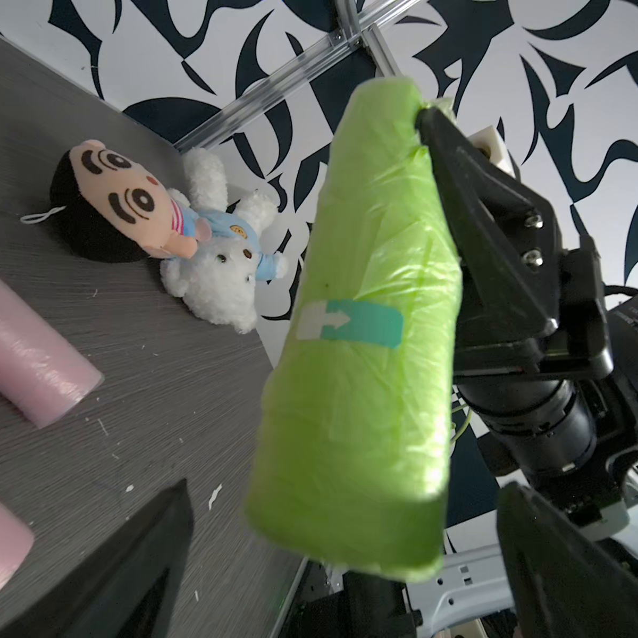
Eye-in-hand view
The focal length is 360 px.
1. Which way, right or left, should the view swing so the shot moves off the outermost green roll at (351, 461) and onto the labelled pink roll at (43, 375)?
left
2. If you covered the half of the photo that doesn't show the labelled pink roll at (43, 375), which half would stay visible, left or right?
left
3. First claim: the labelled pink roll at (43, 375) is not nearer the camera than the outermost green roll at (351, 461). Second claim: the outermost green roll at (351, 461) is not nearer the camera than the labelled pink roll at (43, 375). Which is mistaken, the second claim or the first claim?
the second claim
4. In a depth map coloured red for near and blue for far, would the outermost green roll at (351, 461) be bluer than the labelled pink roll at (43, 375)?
no
